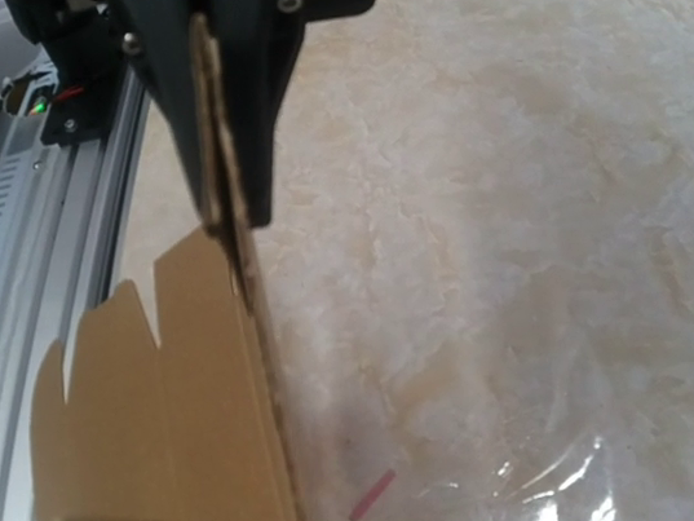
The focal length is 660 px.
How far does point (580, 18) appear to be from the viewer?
1.816ft

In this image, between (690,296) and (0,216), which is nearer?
(690,296)

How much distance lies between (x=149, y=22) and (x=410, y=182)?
1.202 ft

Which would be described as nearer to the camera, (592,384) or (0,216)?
(592,384)

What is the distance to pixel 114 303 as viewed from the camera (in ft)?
1.481

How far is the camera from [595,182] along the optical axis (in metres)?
0.446

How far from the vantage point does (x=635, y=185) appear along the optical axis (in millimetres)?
438

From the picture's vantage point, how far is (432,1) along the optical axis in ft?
1.975

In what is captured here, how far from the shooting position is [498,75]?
52.7 centimetres

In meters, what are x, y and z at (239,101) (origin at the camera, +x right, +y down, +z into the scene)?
(-0.020, -0.030, 0.120)

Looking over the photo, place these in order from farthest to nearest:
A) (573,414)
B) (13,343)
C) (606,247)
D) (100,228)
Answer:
(100,228) → (13,343) → (606,247) → (573,414)

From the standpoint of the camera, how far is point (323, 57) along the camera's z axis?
579 millimetres

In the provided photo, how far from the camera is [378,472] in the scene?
1.176 feet

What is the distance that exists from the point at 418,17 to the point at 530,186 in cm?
23.1

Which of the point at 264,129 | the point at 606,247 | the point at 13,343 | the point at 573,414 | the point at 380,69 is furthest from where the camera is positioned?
the point at 380,69

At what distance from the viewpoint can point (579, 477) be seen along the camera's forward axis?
335 millimetres

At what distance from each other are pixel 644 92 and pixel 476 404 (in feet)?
0.964

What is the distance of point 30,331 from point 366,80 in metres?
0.336

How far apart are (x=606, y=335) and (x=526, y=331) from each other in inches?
1.92

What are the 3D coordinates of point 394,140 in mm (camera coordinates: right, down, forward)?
(37, -93, 503)

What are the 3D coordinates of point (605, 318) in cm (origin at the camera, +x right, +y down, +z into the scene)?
(15.8, 3.5, 38.6)

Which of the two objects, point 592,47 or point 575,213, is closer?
point 575,213

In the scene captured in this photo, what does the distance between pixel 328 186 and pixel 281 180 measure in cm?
3.9
